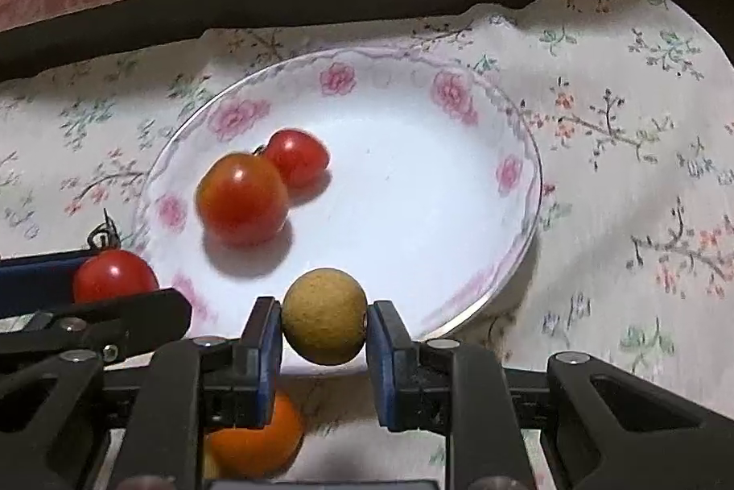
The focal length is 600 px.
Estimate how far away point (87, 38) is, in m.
0.417
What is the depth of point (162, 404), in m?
0.077
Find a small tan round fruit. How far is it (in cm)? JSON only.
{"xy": [323, 318], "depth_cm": 13.8}
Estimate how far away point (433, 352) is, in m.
0.103
